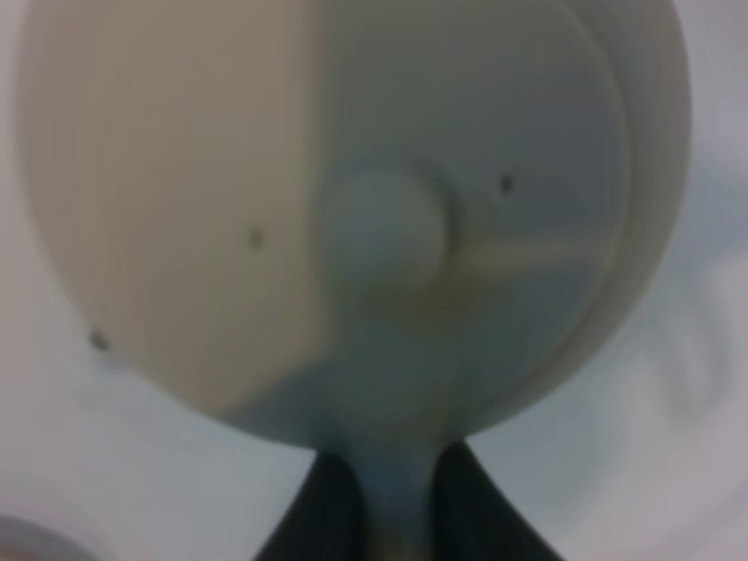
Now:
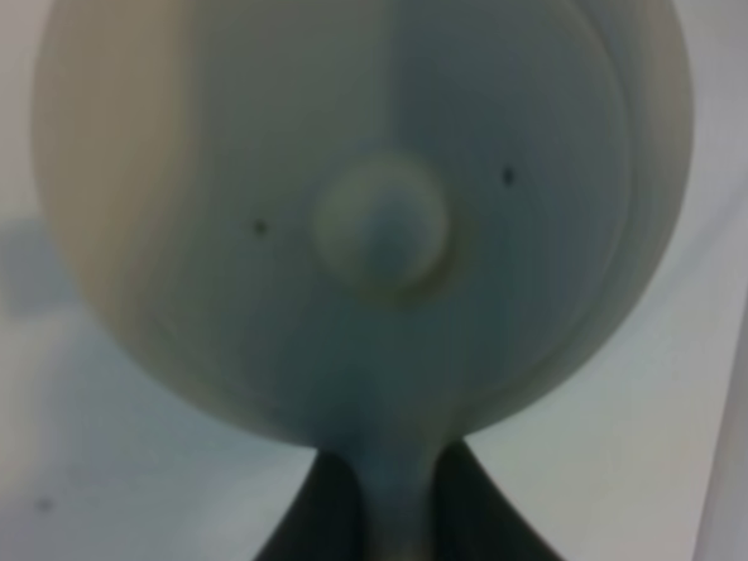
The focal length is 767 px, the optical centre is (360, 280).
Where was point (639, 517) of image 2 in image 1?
out of view
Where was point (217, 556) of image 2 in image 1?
out of view
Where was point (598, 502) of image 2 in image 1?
out of view
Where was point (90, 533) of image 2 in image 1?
out of view
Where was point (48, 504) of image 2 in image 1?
out of view
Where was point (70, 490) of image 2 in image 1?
out of view
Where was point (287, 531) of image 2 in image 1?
on the gripper
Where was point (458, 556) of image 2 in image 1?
on the gripper
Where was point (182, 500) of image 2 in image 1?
out of view
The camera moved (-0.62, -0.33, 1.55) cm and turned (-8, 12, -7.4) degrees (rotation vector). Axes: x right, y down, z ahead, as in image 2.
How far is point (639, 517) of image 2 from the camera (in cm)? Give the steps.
In image 1: out of view, so can't triangulate
Depth ~ 38.7 cm
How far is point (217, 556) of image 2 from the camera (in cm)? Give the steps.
In image 1: out of view, so can't triangulate
Depth ~ 25.2 cm
